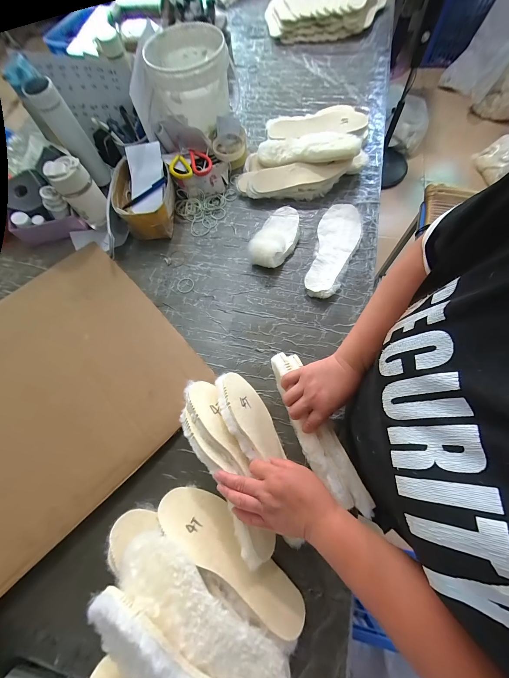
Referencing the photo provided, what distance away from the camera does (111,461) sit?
44.3cm

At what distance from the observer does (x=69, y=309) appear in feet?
1.906

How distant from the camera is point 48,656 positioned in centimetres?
37.1

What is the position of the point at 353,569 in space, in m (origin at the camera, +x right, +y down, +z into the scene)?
(0.112, 0.260, 0.279)

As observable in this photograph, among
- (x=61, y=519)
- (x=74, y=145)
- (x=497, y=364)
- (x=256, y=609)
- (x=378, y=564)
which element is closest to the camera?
(x=497, y=364)

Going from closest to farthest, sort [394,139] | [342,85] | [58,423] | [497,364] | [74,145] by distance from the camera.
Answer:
[497,364] < [58,423] < [74,145] < [342,85] < [394,139]

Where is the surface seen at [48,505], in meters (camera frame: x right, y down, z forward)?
(-0.352, 0.284, 0.423)

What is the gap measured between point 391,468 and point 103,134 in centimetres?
94.6

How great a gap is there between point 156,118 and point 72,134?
211 mm

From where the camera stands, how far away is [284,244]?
0.591 meters

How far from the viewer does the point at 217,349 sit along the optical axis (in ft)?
1.779

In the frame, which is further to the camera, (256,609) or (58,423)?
(58,423)

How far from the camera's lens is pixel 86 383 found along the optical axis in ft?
1.666

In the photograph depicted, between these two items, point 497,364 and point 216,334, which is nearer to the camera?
point 497,364

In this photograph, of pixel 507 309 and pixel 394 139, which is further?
pixel 394 139

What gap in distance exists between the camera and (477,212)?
0.750 ft

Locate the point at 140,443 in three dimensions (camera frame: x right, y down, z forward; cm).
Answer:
(-20.9, 19.3, 45.7)

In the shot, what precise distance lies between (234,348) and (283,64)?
977 mm

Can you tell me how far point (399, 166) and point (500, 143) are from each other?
1.823 feet

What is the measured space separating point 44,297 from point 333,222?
72.3cm

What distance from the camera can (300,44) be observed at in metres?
0.831

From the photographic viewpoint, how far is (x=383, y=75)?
2.629 feet

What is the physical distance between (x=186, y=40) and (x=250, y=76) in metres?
0.291
